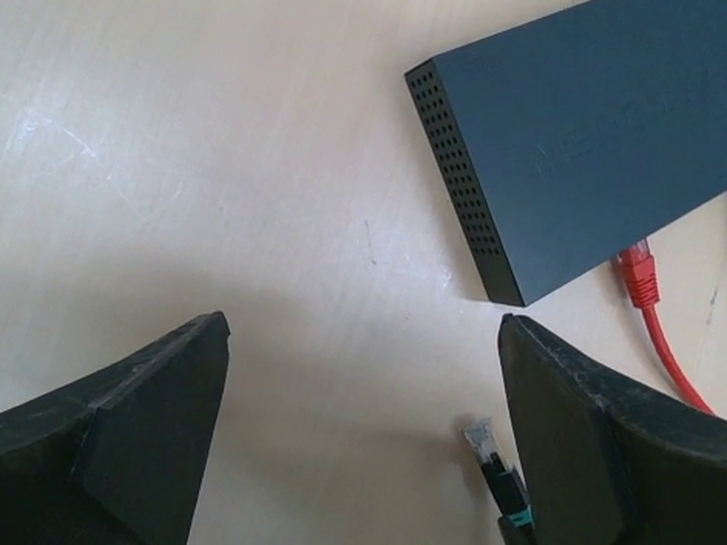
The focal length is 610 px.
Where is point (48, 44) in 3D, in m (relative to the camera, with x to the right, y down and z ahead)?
(-0.100, -0.073, 0.193)

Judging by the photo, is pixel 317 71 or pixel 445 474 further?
pixel 445 474

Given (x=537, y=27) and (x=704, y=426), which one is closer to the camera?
(x=704, y=426)

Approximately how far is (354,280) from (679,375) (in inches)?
6.61

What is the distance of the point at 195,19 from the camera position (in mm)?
208

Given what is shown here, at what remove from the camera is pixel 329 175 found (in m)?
0.23

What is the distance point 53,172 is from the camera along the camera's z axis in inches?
7.69

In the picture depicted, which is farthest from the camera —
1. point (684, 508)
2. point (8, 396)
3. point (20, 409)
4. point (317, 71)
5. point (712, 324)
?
point (712, 324)

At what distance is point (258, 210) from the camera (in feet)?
0.72

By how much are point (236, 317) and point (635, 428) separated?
0.16 meters

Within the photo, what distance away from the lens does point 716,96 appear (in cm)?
26.0

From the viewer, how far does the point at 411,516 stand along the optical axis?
0.24 meters

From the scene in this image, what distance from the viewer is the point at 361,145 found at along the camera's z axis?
230 millimetres

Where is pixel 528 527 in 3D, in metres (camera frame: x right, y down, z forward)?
(0.066, 0.102, 0.241)

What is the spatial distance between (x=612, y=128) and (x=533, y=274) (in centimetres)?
7.0

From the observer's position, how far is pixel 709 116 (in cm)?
25.9

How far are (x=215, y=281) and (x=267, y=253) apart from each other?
0.069 feet

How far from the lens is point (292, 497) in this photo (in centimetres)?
22.8

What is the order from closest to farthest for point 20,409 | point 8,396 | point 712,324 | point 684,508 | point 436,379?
1. point 684,508
2. point 20,409
3. point 8,396
4. point 436,379
5. point 712,324

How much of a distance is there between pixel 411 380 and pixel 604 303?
102mm

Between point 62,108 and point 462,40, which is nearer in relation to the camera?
point 62,108

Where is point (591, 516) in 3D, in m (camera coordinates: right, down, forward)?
(0.034, 0.036, 0.088)

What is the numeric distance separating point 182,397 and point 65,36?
138 millimetres
